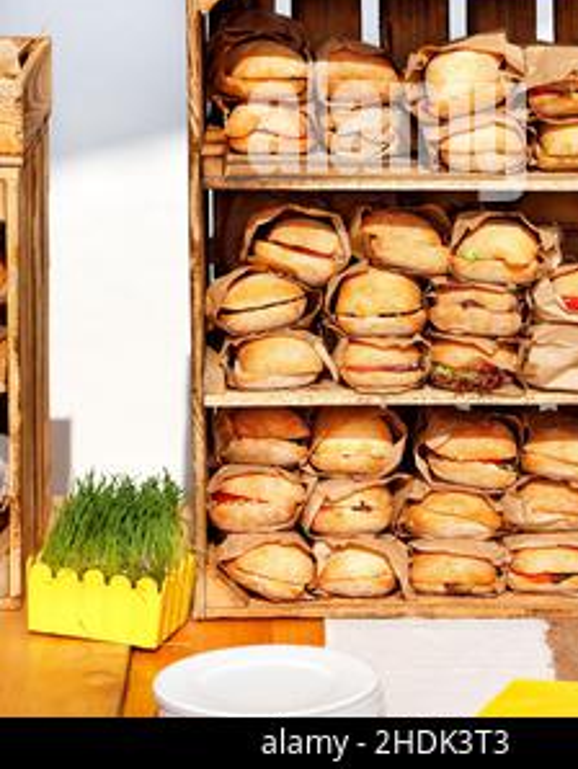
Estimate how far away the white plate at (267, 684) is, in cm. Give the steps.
Opposite edges: (153, 681), (379, 681)
True size ≈ 36.9 cm
Size in pixels = 379 - 153 = 226 px
Focal length ≈ 2730 px
Depth = focal length × true size / size in pixels = 2730 × 36.9 / 226 = 445.7 cm
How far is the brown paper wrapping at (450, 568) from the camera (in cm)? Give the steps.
Opposite edges: (408, 568), (504, 568)
True size ≈ 18.9 cm
Size in pixels = 504 - 408 = 96 px
Depth = focal length × true size / size in pixels = 2730 × 18.9 / 96 = 537.5 cm
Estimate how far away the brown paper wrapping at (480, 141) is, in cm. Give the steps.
Opposite edges: (423, 141), (526, 141)
True size ≈ 20.1 cm
Size in pixels = 526 - 423 = 103 px
Depth = focal length × true size / size in pixels = 2730 × 20.1 / 103 = 532.7 cm
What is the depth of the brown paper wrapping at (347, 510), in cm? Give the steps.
Opposite edges: (303, 508), (400, 506)
True size ≈ 19.0 cm
Size in pixels = √((400 - 303)² + (508 - 506)²) = 97 px
Depth = focal length × true size / size in pixels = 2730 × 19.0 / 97 = 534.7 cm
